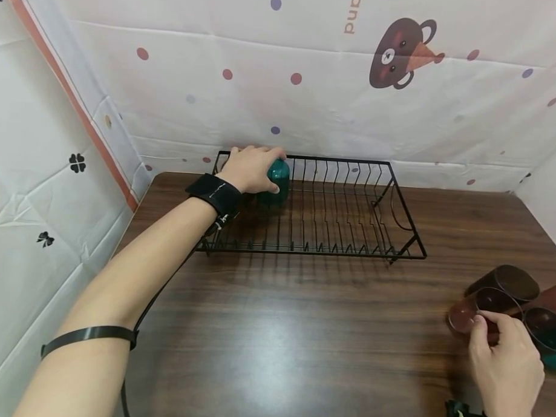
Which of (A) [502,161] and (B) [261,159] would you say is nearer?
(B) [261,159]

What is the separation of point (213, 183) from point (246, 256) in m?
0.23

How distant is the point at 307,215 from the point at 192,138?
0.32m

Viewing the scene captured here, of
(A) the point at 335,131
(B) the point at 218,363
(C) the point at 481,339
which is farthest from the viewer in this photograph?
(A) the point at 335,131

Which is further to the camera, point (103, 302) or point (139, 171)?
point (139, 171)

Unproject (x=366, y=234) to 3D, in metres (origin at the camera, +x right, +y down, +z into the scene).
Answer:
(0.195, 0.063, 0.613)

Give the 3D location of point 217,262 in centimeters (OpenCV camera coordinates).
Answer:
(-12.3, 12.2, 58.0)

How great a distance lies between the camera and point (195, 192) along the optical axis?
1.349 ft

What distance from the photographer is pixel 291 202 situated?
64.4 centimetres

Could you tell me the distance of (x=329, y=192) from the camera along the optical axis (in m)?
0.66

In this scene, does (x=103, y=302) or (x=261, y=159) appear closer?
(x=103, y=302)

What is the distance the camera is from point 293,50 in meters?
0.45

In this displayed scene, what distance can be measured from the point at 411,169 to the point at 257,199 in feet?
1.31

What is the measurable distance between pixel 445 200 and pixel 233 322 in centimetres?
64.0

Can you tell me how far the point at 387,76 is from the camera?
19.20 inches

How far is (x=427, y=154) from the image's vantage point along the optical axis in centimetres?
65.2

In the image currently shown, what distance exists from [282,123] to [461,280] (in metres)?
0.52

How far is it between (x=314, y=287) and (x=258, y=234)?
170 millimetres

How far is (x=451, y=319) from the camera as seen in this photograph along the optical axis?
0.50 m

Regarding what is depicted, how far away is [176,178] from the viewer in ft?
2.53

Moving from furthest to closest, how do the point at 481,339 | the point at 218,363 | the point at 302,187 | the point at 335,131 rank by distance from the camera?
the point at 302,187, the point at 335,131, the point at 218,363, the point at 481,339

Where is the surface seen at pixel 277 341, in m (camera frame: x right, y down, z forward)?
(0.000, 0.247, 0.471)

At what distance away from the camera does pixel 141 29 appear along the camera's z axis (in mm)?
450
